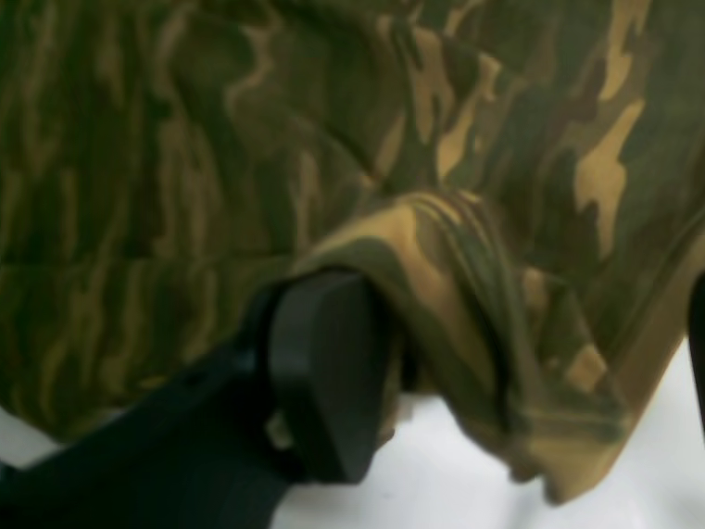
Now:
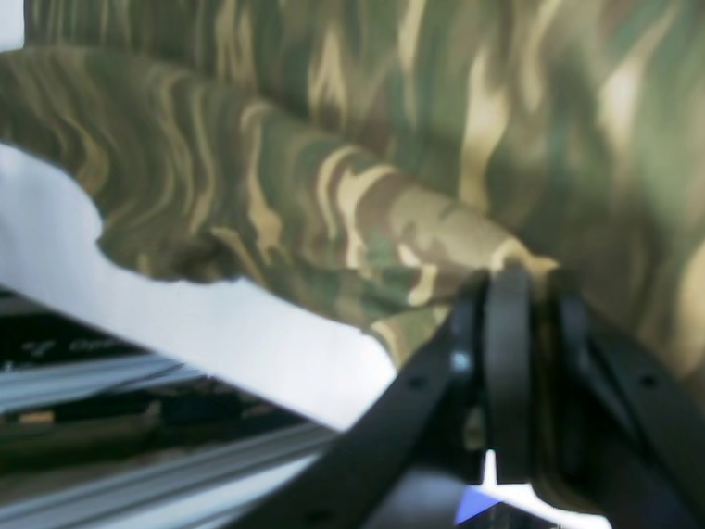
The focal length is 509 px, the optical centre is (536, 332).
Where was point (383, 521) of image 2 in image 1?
on the gripper
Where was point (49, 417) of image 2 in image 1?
out of view
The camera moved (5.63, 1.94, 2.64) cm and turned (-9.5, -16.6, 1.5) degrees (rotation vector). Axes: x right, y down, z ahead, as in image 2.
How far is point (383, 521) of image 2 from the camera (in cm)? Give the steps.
In image 1: it moves with the camera, so can't triangulate
Depth: about 6.1 cm
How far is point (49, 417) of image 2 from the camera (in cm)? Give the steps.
In image 1: out of view, so can't triangulate
Depth: about 87.0 cm
